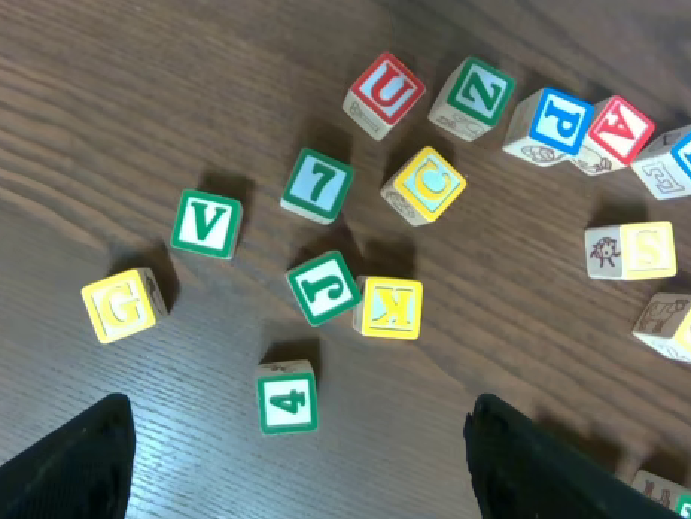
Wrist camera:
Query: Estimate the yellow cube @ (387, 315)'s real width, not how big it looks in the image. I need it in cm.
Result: 3.2cm
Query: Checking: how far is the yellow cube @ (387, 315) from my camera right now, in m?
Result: I'd estimate 0.249m.
